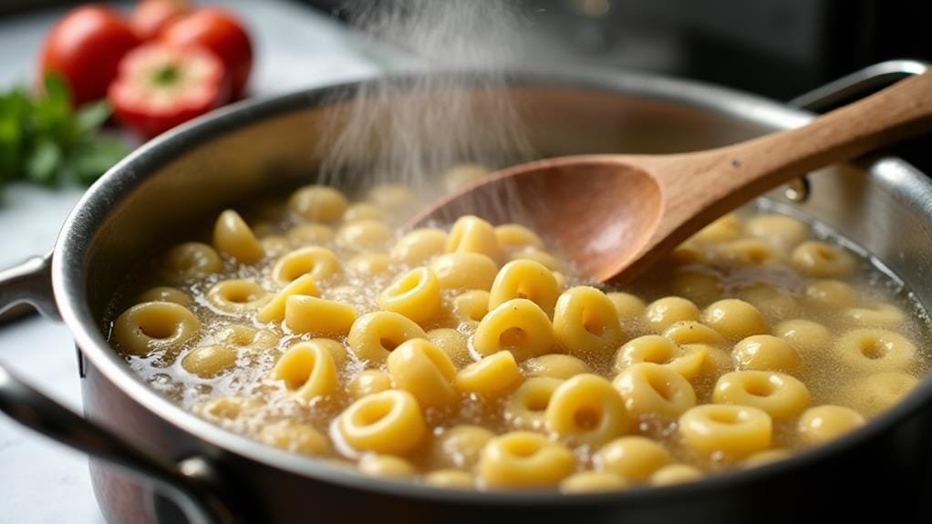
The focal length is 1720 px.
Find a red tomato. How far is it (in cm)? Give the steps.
Pixel: (166, 87)
Endpoints: (110, 101), (224, 72)
Size in the image = √((224 - 110)² + (101 - 72)²) = 118 px
Physical size ≈ 5.9 cm
Depth = focal length · physical size / size in the image = 1720 · 5.9 / 118 = 86.0 cm
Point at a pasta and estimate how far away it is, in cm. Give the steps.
Pixel: (524, 461)
Endpoints: (479, 461), (575, 462)
Size in the image = √((575 - 479)² + (462 - 461)²) = 96 px
Physical size ≈ 2.7 cm
Depth = focal length · physical size / size in the image = 1720 · 2.7 / 96 = 48.4 cm
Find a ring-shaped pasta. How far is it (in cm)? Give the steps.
Pixel: (763, 392)
Endpoints: (715, 385), (809, 399)
Size in the image = √((809 - 715)² + (399 - 385)²) = 95 px
Physical size ≈ 3.0 cm
Depth = focal length · physical size / size in the image = 1720 · 3.0 / 95 = 54.3 cm
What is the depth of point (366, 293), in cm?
59.7
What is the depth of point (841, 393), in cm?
55.0
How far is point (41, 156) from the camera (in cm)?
78.7
